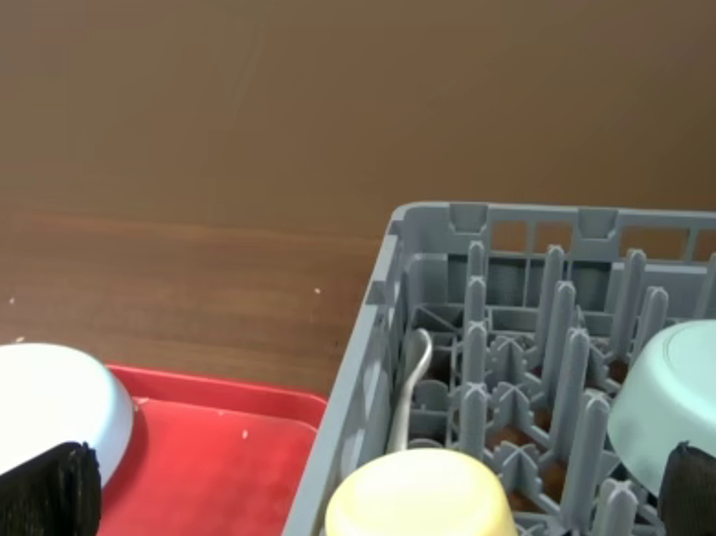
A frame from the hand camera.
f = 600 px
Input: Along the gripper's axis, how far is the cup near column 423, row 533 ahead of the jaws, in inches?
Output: about 1.9in
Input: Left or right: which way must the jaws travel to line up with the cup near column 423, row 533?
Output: right
